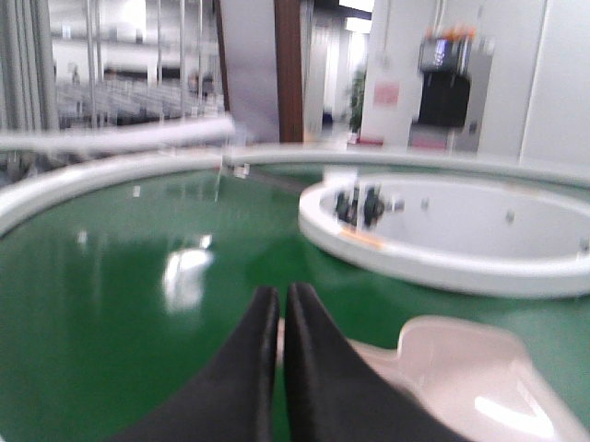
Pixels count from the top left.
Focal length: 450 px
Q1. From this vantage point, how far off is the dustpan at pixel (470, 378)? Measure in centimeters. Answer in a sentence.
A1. In camera coordinates, the dustpan at pixel (470, 378) has a depth of 43.1 centimetres.

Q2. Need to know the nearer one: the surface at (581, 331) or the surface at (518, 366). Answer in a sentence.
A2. Of the surface at (581, 331) and the surface at (518, 366), the lower depth value goes to the surface at (518, 366).

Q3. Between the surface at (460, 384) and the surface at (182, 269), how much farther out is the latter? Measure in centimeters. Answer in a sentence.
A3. The surface at (182, 269) is more remote from the camera than the surface at (460, 384) by 21.7 centimetres.

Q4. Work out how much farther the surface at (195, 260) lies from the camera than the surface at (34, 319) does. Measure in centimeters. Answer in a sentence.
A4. Depth-wise, the surface at (195, 260) exceeds the surface at (34, 319) by 18.7 centimetres.

